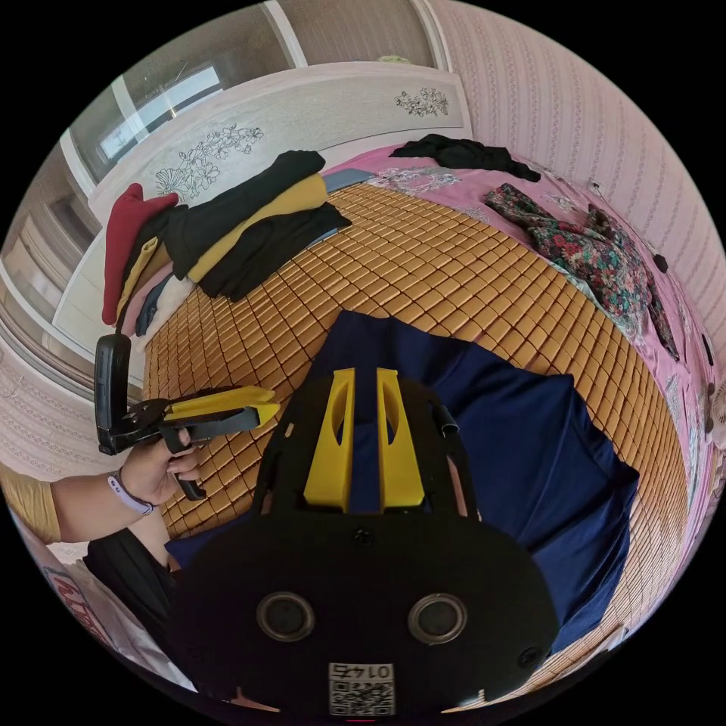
Tell which is farther away: the spot at pixel x=295, y=380 or the spot at pixel x=298, y=542.
A) the spot at pixel x=298, y=542 B) the spot at pixel x=295, y=380
B
I'm wondering how far the spot at pixel x=295, y=532 is from the spot at pixel x=368, y=364.
A) 0.128 m B) 0.560 m C) 0.343 m D) 0.210 m
D
Guess how far the spot at pixel x=244, y=275 is from the lens.
A) 0.173 m B) 0.330 m C) 0.629 m D) 0.091 m
B
Quick one: depth of the spot at pixel x=295, y=532?
A) 0.081 m B) 0.044 m C) 0.150 m
B
